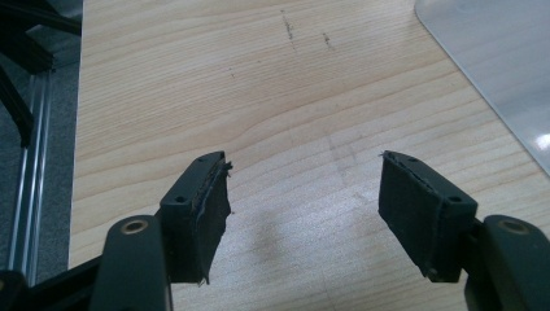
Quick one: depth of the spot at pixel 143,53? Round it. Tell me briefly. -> The spot at pixel 143,53 sits 8 in from the camera.
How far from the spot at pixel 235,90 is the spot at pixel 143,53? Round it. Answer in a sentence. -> As the crow flies, the spot at pixel 143,53 to the spot at pixel 235,90 is 3 in.
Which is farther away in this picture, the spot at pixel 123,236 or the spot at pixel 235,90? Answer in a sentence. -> Of the spot at pixel 123,236 and the spot at pixel 235,90, the one farther from the camera is the spot at pixel 235,90.
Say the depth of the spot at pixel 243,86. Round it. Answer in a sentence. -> From the viewpoint of this photo, the spot at pixel 243,86 is 7 in away.
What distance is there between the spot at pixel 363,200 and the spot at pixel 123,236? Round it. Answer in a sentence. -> The straight-line distance between the spot at pixel 363,200 and the spot at pixel 123,236 is 4 in.
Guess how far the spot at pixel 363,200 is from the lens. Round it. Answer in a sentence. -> Seen from the camera, the spot at pixel 363,200 lies at a depth of 5 in.
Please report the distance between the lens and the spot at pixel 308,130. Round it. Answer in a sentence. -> Seen from the camera, the spot at pixel 308,130 lies at a depth of 6 in.
